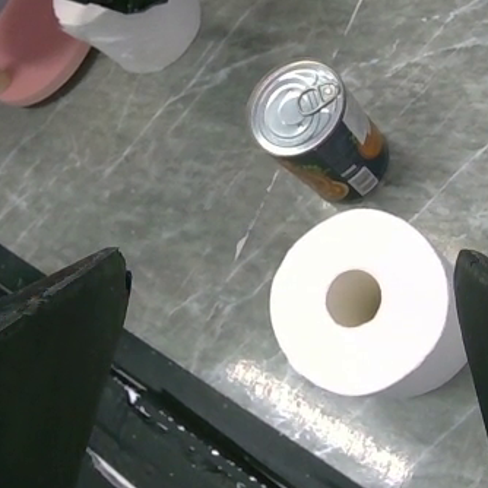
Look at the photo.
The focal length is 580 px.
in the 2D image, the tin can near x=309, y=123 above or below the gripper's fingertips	Above.
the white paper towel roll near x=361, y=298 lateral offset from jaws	Right 0.037 m.
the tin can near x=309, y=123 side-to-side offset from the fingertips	Right 0.004 m.
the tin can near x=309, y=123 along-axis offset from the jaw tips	0.202 m.
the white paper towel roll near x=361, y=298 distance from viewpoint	0.353 m.
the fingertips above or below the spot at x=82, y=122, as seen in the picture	Below.
